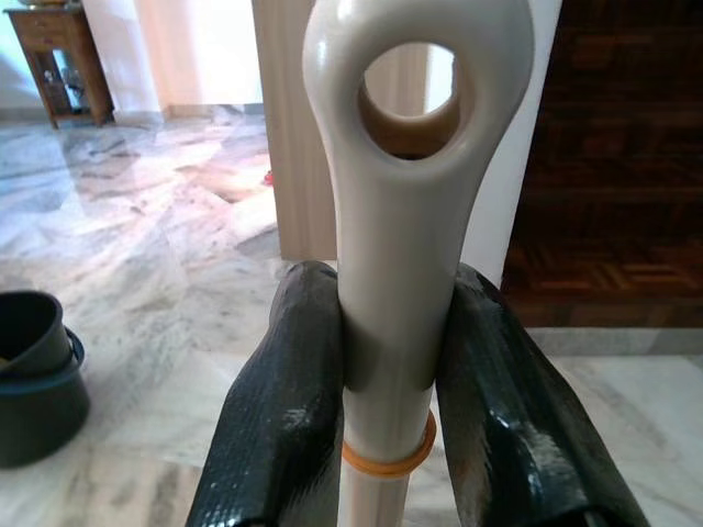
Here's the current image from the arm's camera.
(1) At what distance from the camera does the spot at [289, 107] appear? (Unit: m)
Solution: 1.198 meters from the camera.
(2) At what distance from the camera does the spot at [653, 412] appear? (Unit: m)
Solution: 0.951 meters from the camera.
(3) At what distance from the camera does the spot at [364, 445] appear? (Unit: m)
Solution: 0.101 meters from the camera.
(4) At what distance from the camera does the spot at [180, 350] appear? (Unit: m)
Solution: 1.133 meters from the camera.
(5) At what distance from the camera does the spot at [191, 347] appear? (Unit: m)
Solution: 1.140 meters from the camera.
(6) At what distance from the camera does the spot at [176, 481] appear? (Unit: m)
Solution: 0.851 meters from the camera.
